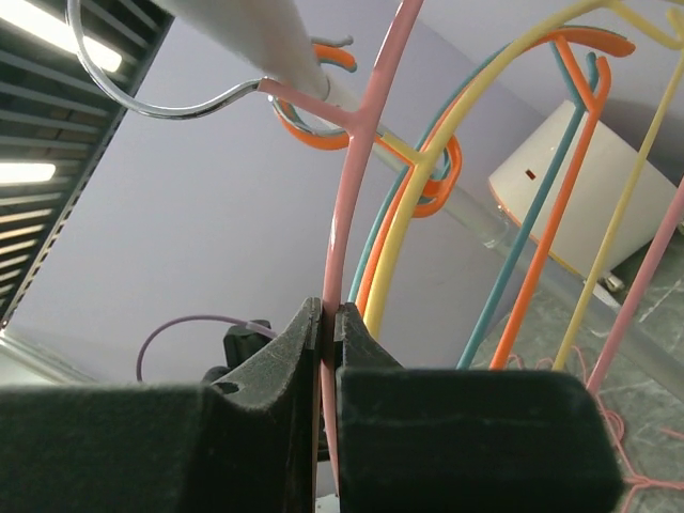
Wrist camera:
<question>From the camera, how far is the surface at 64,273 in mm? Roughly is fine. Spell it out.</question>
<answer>Eight hundred seventy-six millimetres</answer>
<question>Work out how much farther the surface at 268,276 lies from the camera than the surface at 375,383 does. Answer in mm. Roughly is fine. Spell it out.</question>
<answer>Eight hundred fifty-seven millimetres</answer>
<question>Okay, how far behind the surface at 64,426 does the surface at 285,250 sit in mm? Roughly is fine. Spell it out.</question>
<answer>Eight hundred forty-six millimetres</answer>
